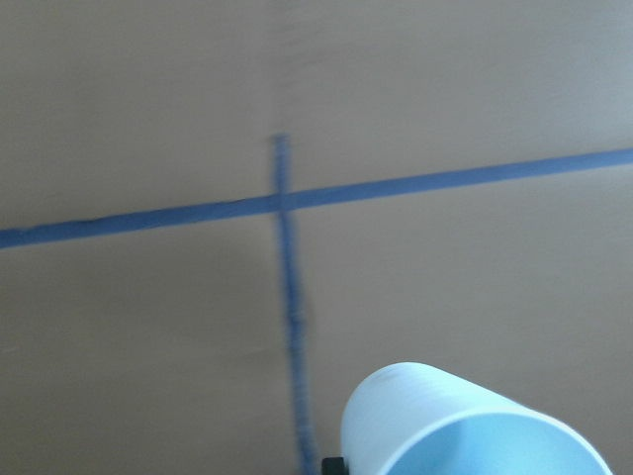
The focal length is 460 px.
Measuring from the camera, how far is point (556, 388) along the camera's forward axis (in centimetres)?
29.9

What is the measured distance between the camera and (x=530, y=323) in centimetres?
29.2

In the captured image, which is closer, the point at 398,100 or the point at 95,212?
the point at 95,212

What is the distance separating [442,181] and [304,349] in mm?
130

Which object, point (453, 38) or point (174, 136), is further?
point (453, 38)

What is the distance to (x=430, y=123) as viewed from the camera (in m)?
0.275

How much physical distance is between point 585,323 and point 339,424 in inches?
6.82

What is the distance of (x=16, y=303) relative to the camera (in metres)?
0.238

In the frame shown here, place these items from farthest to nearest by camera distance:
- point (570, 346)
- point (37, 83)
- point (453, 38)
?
1. point (570, 346)
2. point (453, 38)
3. point (37, 83)

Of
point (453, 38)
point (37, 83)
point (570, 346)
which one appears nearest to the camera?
point (37, 83)

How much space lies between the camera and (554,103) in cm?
28.9

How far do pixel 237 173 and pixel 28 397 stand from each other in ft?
0.532

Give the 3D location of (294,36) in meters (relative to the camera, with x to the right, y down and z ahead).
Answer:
(-0.013, -0.115, 0.258)

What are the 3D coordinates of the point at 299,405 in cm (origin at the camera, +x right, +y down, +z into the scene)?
(-1.0, 9.6, 26.7)

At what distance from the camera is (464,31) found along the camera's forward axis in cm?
27.6

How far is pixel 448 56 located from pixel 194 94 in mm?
151

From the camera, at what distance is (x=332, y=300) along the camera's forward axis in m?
0.268

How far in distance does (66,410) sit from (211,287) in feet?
0.326

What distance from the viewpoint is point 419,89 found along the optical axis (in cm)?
27.3

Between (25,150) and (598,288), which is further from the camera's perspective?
(598,288)

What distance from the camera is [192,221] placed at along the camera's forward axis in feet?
0.829

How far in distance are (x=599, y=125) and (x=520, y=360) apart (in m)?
0.160

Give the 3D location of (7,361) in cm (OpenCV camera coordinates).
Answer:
(-16.1, 6.3, 23.9)
